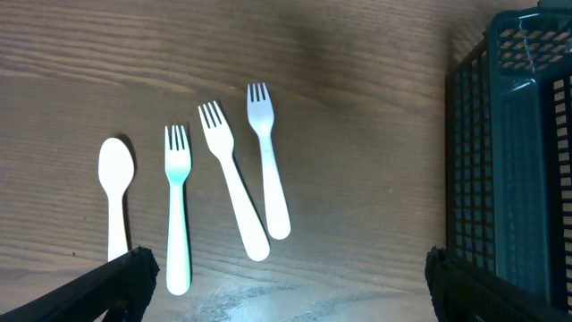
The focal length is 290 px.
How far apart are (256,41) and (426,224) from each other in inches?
10.23

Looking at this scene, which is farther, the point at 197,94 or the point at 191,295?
the point at 197,94

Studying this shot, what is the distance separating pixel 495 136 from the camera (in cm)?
21.5

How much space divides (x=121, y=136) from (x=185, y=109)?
0.226 ft

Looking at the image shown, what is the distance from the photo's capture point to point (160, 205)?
0.285 m

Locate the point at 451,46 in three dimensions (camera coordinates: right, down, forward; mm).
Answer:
(179, -127, 316)

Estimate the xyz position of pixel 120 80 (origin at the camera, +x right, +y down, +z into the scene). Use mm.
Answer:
(-175, -83, 299)

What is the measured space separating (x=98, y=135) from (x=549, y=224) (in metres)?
0.462

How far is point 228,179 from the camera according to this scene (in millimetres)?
288

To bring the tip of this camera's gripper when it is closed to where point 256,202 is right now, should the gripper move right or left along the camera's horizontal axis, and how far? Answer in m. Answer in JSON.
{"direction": "left", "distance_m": 0.031}

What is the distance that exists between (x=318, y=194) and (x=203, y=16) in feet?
0.740

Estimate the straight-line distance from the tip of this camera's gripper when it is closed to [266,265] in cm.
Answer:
19.9

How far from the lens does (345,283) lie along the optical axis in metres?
0.282

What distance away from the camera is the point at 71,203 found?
282mm

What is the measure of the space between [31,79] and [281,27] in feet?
0.866

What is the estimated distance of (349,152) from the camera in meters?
0.298

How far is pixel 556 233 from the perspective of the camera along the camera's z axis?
0.283 m

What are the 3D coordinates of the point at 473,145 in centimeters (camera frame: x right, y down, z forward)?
(16.2, -1.4, 25.4)

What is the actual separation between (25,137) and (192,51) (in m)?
0.188

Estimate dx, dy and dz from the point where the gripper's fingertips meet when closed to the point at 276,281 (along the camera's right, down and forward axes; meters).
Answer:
(-0.011, 0.082, 0.185)

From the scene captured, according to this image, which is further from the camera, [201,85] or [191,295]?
[201,85]

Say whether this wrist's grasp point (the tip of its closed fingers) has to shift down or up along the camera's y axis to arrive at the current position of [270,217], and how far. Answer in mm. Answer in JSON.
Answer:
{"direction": "down", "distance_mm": 22}

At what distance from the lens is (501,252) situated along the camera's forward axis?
0.204m

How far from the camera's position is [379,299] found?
281 millimetres
